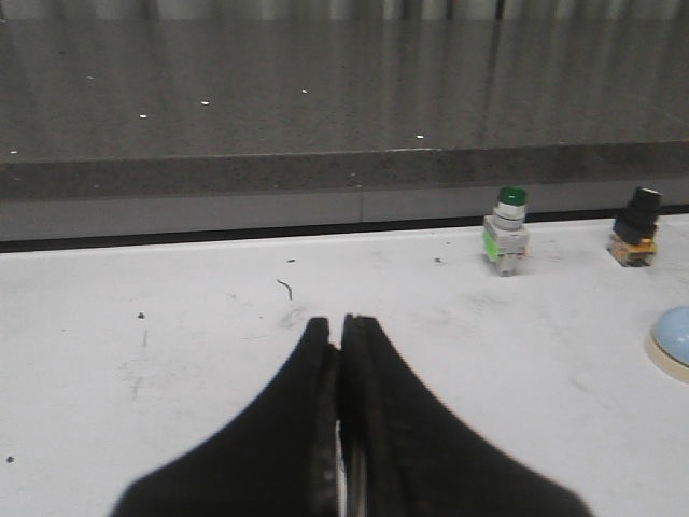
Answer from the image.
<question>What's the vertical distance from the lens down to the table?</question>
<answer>Around 29.8 centimeters</answer>
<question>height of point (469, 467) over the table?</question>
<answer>Around 24.1 centimeters</answer>
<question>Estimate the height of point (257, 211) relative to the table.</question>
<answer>Around 2.7 centimeters</answer>
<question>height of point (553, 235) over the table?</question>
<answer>Around 0.0 centimeters</answer>
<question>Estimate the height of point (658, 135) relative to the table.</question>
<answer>Around 9.7 centimeters</answer>
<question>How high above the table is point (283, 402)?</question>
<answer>Around 23.4 centimeters</answer>
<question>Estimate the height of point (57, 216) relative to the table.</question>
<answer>Around 3.3 centimeters</answer>
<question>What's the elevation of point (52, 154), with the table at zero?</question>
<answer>Around 9.6 centimeters</answer>
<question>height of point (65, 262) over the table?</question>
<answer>Around 0.0 centimeters</answer>
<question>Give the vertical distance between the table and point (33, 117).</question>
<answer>Around 9.6 centimeters</answer>
